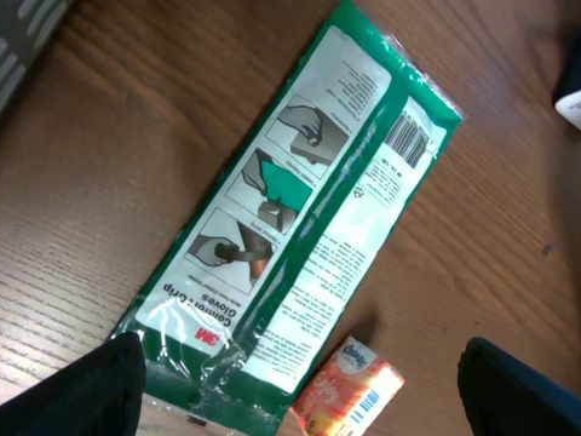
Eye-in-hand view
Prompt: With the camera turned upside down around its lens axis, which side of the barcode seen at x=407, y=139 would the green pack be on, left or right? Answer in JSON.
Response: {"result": "right"}

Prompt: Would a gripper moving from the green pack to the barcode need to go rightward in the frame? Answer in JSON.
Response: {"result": "yes"}

